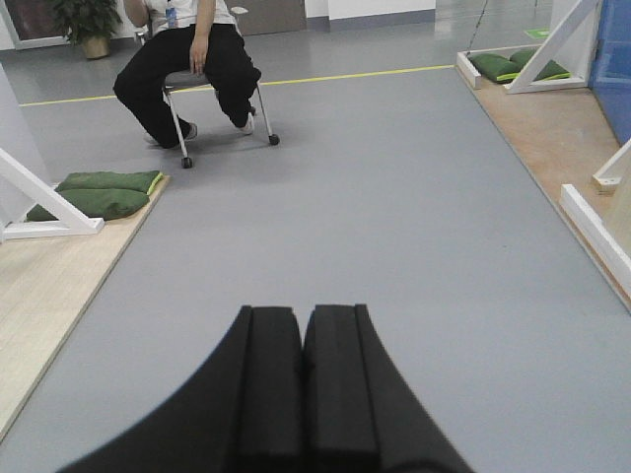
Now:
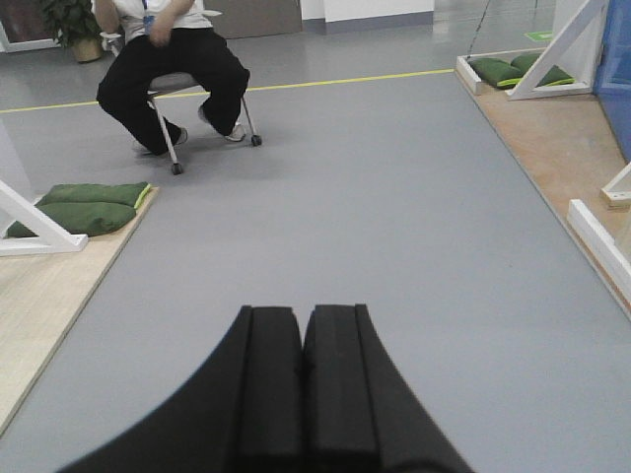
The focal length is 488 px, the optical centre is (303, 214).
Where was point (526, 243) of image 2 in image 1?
[520, 225]
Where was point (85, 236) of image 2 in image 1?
[101, 219]
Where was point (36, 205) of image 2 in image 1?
[55, 190]
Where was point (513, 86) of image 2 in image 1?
[511, 80]
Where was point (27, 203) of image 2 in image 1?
[47, 187]
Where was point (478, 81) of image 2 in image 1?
[478, 75]
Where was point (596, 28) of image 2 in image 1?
[592, 23]
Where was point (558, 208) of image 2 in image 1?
[551, 193]
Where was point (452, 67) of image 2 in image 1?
[452, 63]
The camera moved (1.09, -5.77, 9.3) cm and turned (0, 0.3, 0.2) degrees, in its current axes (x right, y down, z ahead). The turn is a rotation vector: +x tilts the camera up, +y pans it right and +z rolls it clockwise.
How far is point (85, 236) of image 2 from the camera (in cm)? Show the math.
Match in image 1: (101, 219)
Lens distortion: small
Corrected for the turn = (101, 219) rotated by (0, -0.3, -0.2) degrees = (98, 220)
Shift in y = 220 - 236 = -16 px
Pixels from centre = 220 - 214 = 6 px
Depth = (focal length * move down - pixels from centre * move ahead) / shift = (488 * (-5.77) - 6 * 9.3) / (-16) = (-2815.76 - 55.8) / (-16) = -2871.56 / (-16) = 179.5 cm
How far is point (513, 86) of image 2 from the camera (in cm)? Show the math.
Match in image 1: (511, 80)
Lens distortion: small
Corrected for the turn = (511, 80) rotated by (0, -0.3, -0.2) degrees = (508, 80)
Shift in y = 80 - 86 = -6 px, too small to triangulate
Depth by eye ≈ 270.8 cm
